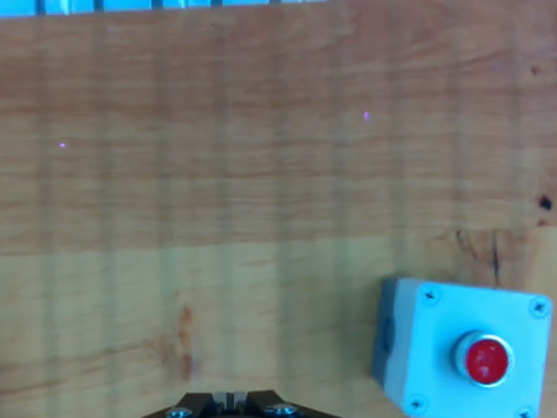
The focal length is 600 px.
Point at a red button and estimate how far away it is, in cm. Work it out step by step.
Location: (488, 361)
Edge pixels: (471, 345), (503, 377)
Size in the image = √((503 - 471)² + (377 - 345)²) = 45 px
Real size ≈ 2.3 cm
Distance = focal length × real size / size in the image = 600 × 2.3 / 45 = 30.7 cm
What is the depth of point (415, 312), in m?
0.330
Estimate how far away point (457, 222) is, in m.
0.413
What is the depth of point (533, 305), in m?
0.329
